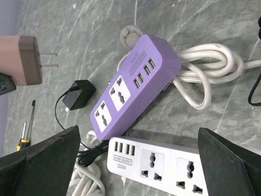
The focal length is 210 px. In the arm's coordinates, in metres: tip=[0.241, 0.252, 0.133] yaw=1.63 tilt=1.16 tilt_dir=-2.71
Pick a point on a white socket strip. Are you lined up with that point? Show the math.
White socket strip: pixel (166, 167)
Where the gripper would land if lowered vertically: (211, 134)
Gap right in the picture ≈ -0.041 m
Gap up in the picture ≈ -0.038 m
Picture right, in the arm's axes = (cos(yaw), sin(yaw)) = (cos(1.63), sin(1.63)) = (-0.059, 0.998)
Picture up, in the arm's axes = (-sin(yaw), cos(yaw)) = (-0.998, -0.059)
Move = gap right × picture right + gap up × picture up = -0.041 × (-0.059, 0.998) + (-0.038) × (-0.998, -0.059) = (0.040, -0.039) m
New position = tip + move = (0.241, 0.252) + (0.040, -0.039) = (0.281, 0.213) m
Length of the move = √(0.040² + (-0.039)²) = 0.056 m
Lined up (within 0.02 m)? 0.056 ≥ 0.02, so no
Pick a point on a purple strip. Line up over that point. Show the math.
Purple strip: pixel (131, 87)
Where the gripper would land if lowered vertically: (211, 134)
Gap right in the picture ≈ -0.068 m
Gap up in the picture ≈ 0.054 m
Picture right, in the arm's axes = (cos(yaw), sin(yaw)) = (cos(1.63), sin(1.63)) = (-0.059, 0.998)
Picture up, in the arm's axes = (-sin(yaw), cos(yaw)) = (-0.998, -0.059)
Move = gap right × picture right + gap up × picture up = -0.068 × (-0.059, 0.998) + 0.054 × (-0.998, -0.059) = (-0.050, -0.071) m
New position = tip + move = (0.241, 0.252) + (-0.050, -0.071) = (0.191, 0.181) m
Length of the move = √((-0.050)² + (-0.071)²) = 0.087 m
Already lined up (within 0.02 m)? 0.087 ≥ 0.02, so no
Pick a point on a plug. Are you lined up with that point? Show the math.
Plug: pixel (10, 60)
Where the gripper would land if lowered vertically: (211, 134)
Gap right in the picture ≈ -0.098 m
Gap up in the picture ≈ 0.061 m
Picture right, in the arm's axes = (cos(yaw), sin(yaw)) = (cos(1.63), sin(1.63)) = (-0.059, 0.998)
Picture up, in the arm's axes = (-sin(yaw), cos(yaw)) = (-0.998, -0.059)
Move = gap right × picture right + gap up × picture up = -0.098 × (-0.059, 0.998) + 0.061 × (-0.998, -0.059) = (-0.055, -0.101) m
New position = tip + move = (0.241, 0.252) + (-0.055, -0.101) = (0.186, 0.151) m
Length of the move = √((-0.055)² + (-0.101)²) = 0.115 m
Lined up (within 0.02 m)? 0.115 ≥ 0.02, so no
